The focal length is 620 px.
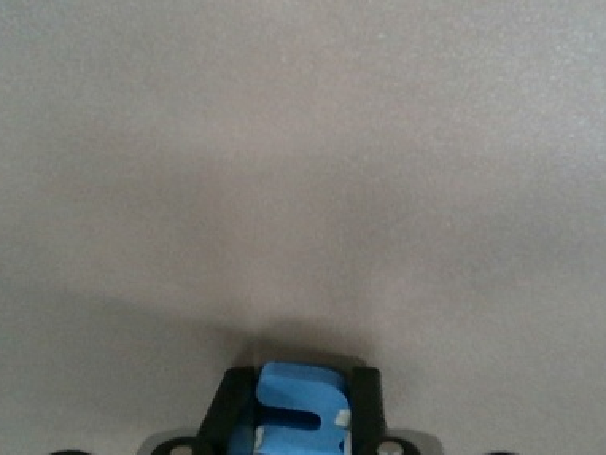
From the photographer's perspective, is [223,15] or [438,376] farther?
[438,376]

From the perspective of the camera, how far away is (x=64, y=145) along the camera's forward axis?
143 mm

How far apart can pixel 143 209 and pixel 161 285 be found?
19 mm

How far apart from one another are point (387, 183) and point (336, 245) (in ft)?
0.063

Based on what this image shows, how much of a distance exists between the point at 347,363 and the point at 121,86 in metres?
0.086

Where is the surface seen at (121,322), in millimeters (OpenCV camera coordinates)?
(-44, 23, 154)

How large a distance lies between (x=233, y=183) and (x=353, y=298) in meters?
0.041

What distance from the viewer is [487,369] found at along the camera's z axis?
0.519ft

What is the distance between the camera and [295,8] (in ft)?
0.442

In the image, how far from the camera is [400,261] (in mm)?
150

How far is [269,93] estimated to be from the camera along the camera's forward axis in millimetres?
140

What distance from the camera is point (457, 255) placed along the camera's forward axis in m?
0.150

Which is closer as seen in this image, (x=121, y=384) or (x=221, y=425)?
(x=221, y=425)

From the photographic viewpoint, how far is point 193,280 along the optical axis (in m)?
0.151

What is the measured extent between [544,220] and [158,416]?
0.108 meters

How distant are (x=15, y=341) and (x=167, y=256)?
0.043m

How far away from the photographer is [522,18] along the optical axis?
0.135m

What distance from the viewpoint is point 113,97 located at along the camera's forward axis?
5.51 inches

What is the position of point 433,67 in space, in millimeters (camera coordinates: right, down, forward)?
(30, -37, 138)

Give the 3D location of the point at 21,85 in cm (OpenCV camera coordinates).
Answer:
(-6.3, -3.2, 13.9)

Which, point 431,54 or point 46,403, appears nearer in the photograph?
point 431,54
